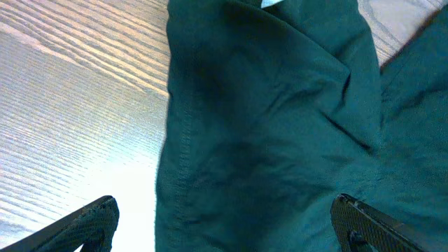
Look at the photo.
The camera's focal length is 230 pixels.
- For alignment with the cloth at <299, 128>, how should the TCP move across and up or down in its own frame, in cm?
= right 9.5; down 6.0
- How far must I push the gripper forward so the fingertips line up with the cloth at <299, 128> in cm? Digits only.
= 19.3
